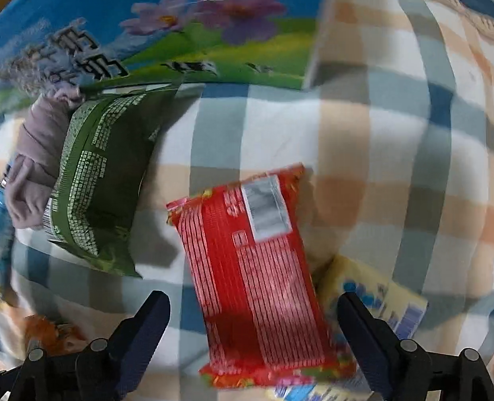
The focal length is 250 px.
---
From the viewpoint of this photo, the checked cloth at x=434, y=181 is 5.3 inches away.
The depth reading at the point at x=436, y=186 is 5.3 inches.
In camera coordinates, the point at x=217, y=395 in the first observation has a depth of 5.6 inches.
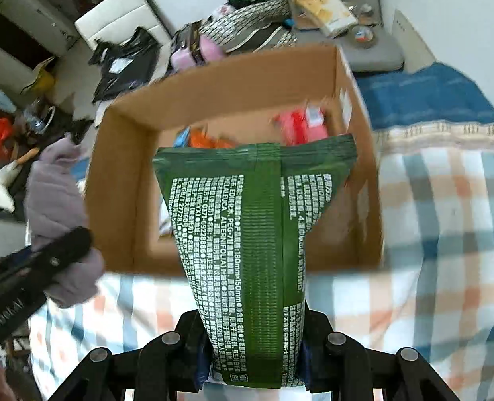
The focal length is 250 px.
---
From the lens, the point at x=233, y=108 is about 14.0 inches away.
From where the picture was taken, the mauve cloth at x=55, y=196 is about 5.0 inches away.
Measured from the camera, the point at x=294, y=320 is 2.8 inches away.
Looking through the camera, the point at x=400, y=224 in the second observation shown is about 9.6 inches away.
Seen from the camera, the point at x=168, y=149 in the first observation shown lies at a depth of 5.9 inches.
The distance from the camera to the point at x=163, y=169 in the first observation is 5.8 inches.
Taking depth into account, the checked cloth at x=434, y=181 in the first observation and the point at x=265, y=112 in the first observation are 4.9 inches apart.
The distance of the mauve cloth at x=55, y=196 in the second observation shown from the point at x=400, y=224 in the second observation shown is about 12.9 inches.
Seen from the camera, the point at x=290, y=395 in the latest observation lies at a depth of 9.3 inches.
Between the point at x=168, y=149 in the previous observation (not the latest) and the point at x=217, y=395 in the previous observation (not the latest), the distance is 7.1 inches.
